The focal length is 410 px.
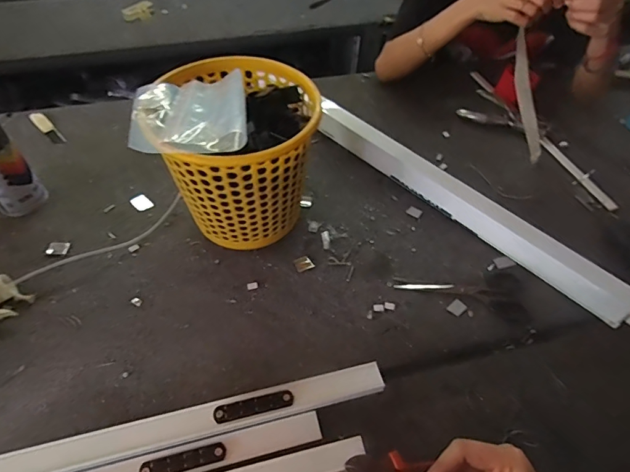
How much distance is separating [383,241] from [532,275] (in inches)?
8.08

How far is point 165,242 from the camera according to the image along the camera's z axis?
22.96 inches

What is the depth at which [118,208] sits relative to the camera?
2.020ft

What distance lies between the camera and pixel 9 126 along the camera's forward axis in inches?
28.21

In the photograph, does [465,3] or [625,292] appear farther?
[465,3]

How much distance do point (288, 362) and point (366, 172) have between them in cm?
34.9

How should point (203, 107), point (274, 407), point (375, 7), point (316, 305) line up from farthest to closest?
point (375, 7), point (316, 305), point (203, 107), point (274, 407)

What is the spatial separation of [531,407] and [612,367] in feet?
0.383

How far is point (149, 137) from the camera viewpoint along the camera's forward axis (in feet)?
1.393

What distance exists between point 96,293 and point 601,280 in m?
0.627

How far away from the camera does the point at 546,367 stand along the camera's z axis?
1.591ft

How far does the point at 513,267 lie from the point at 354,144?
31.4cm

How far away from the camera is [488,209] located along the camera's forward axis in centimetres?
56.8

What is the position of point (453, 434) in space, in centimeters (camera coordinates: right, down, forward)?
(15.0, 21.5, 44.9)

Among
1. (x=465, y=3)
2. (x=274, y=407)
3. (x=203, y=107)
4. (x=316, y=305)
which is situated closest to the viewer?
(x=274, y=407)

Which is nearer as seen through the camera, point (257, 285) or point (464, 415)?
point (464, 415)

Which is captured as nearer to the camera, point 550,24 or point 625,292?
point 625,292

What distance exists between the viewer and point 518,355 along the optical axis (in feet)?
1.632

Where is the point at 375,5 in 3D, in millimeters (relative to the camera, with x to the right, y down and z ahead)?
(192, -737, 1317)

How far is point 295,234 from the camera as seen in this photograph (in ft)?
1.958

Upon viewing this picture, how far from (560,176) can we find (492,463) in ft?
1.767

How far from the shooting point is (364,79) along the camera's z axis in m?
0.862

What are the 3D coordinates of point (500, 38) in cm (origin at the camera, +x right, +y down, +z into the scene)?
(36.9, -39.2, 81.9)
